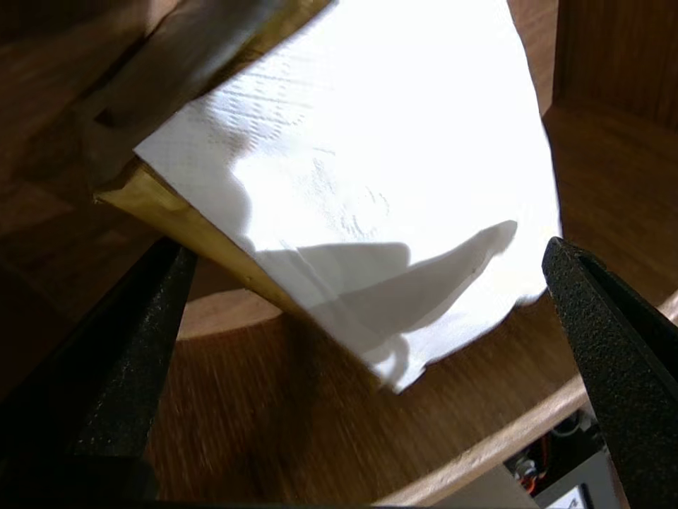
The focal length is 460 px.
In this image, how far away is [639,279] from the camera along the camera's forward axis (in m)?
0.176

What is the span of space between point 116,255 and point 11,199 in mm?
40

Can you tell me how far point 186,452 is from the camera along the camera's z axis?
0.176 meters

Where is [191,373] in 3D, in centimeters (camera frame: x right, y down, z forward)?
(-6.7, 5.4, 20.6)

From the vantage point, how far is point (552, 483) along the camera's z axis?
1.118 ft

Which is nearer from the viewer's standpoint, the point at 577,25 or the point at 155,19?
the point at 155,19

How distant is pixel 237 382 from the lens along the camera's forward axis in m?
0.205

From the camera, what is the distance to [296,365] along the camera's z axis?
0.213 m

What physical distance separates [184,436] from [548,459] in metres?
0.283

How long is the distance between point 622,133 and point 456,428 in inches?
5.83

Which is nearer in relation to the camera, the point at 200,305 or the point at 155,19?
the point at 155,19

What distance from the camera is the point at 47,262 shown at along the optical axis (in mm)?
172

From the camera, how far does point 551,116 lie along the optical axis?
0.234 m

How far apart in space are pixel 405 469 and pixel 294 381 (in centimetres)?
6.1

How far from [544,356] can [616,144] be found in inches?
3.95

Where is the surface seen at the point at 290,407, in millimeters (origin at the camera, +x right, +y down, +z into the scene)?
(-21, 65, 196)

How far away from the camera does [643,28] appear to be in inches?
7.03

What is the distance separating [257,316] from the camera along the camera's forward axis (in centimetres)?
23.1

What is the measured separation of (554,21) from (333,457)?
213mm

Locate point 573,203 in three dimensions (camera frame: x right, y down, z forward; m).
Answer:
(0.105, -0.023, 0.207)
